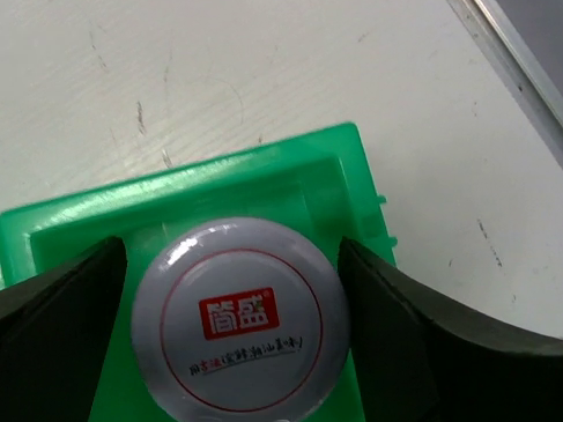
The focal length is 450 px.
The spot at x=168, y=249 has a depth from the camera of 12.2 centimeters.
The spot at x=12, y=409 has a depth from the camera of 7.8 centimeters.
The spot at x=543, y=22 has a depth from the camera of 25.5 centimeters.
The spot at x=216, y=346 has a depth from the camera of 12.2 centimeters.
